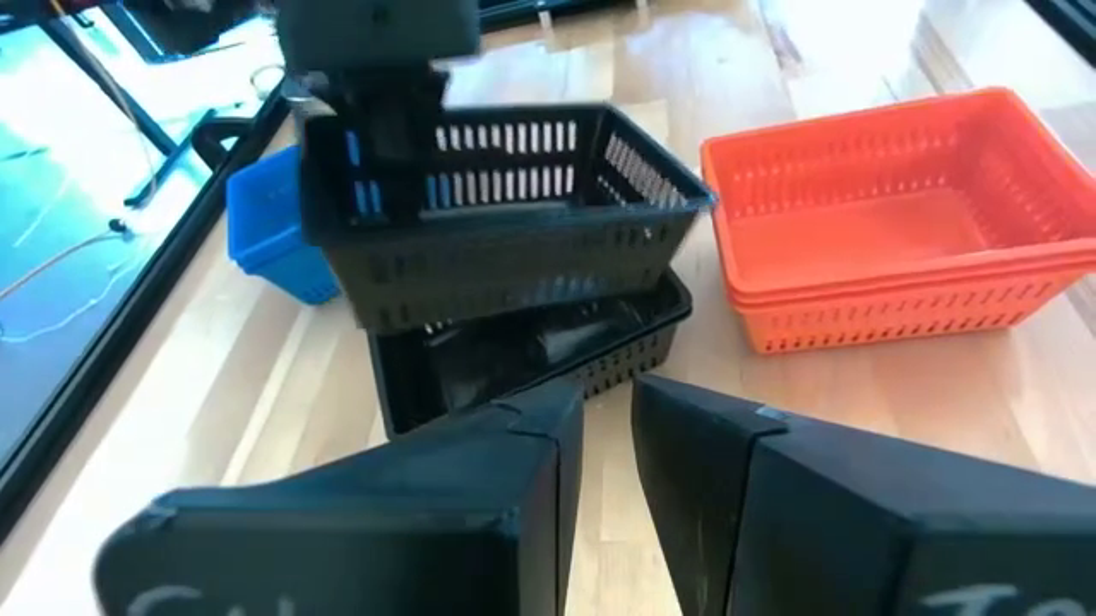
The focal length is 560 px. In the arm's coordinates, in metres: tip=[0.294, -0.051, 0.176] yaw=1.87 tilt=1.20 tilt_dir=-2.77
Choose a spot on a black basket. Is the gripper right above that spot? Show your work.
Black basket: at (442, 373)
Where the gripper would land: below the picture
Offset right in the picture ≈ -0.113 m
Offset up in the picture ≈ 0.166 m
Picture right, in the arm's axes = (cos(yaw), sin(yaw)) = (cos(1.87), sin(1.87)) = (-0.295, 0.956)
Picture up, in the arm's axes = (-sin(yaw), cos(yaw)) = (-0.956, -0.295)
Move = offset right × picture right + offset up × picture up = -0.113 × (-0.295, 0.956) + 0.166 × (-0.956, -0.295) = (-0.125, -0.157) m
New position = tip + move = (0.294, -0.051) + (-0.125, -0.157) = (0.169, -0.208) m
Distance to move = √((-0.125)² + (-0.157)²) = 0.201 m
Lined up (within 0.02 m)? 0.201 ≥ 0.02, so no
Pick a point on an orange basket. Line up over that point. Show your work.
Orange basket: at (903, 219)
Where the gripper would land: below the picture
Offset right in the picture ≈ 0.180 m
Offset up in the picture ≈ 0.220 m
Picture right, in the arm's axes = (cos(yaw), sin(yaw)) = (cos(1.87), sin(1.87)) = (-0.295, 0.956)
Picture up, in the arm's axes = (-sin(yaw), cos(yaw)) = (-0.956, -0.295)
Move = offset right × picture right + offset up × picture up = 0.180 × (-0.295, 0.956) + 0.220 × (-0.956, -0.295) = (-0.263, 0.107) m
New position = tip + move = (0.294, -0.051) + (-0.263, 0.107) = (0.031, 0.056) m
Distance to move = √((-0.263)² + 0.107²) = 0.284 m
Lined up before the move (within 0.02 m)? 0.284 ≥ 0.02, so no
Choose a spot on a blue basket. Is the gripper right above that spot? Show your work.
Blue basket: at (271, 254)
Where the gripper would land: below the picture
Offset right in the picture ≈ -0.219 m
Offset up in the picture ≈ 0.232 m
Picture right, in the arm's axes = (cos(yaw), sin(yaw)) = (cos(1.87), sin(1.87)) = (-0.295, 0.956)
Picture up, in the arm's axes = (-sin(yaw), cos(yaw)) = (-0.956, -0.295)
Move = offset right × picture right + offset up × picture up = -0.219 × (-0.295, 0.956) + 0.232 × (-0.956, -0.295) = (-0.157, -0.278) m
New position = tip + move = (0.294, -0.051) + (-0.157, -0.278) = (0.137, -0.329) m
Distance to move = √((-0.157)² + (-0.278)²) = 0.319 m
Lined up (within 0.02 m)? 0.319 ≥ 0.02, so no
